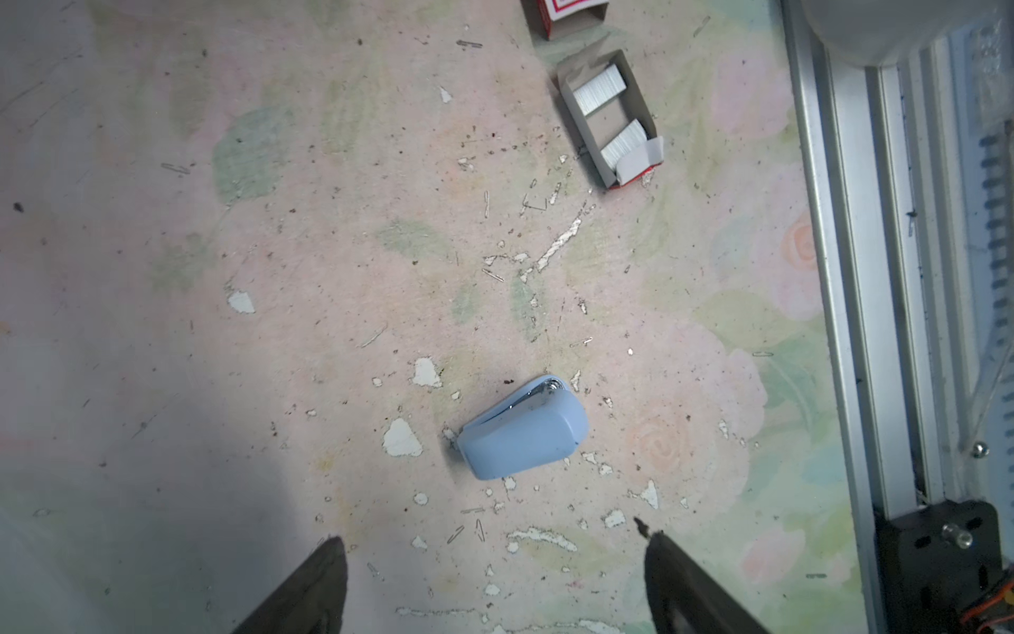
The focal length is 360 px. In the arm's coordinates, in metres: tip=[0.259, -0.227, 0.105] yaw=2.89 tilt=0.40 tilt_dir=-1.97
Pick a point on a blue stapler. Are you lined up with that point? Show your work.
Blue stapler: pixel (533, 428)
Spot straight below the gripper: (480, 455)
Gap right in the image: about 0.022 m
Gap up in the image: about 0.013 m
Image right, in the arm's axes = (cos(yaw), sin(yaw)) = (cos(2.89), sin(2.89)) = (-0.969, 0.249)
Image up, in the arm's axes = (-sin(yaw), cos(yaw)) = (-0.249, -0.969)
Move = gap right * image right + gap up * image up = 0.022 * (-0.969, 0.249) + 0.013 * (-0.249, -0.969) = (-0.025, -0.007) m
New position = tip + move = (0.259, -0.227) + (-0.025, -0.007) = (0.234, -0.234) m
Length of the move = sqrt((-0.025)^2 + (-0.007)^2) = 0.026 m
Lined up (within 0.02 m)? 0.026 >= 0.02, so no
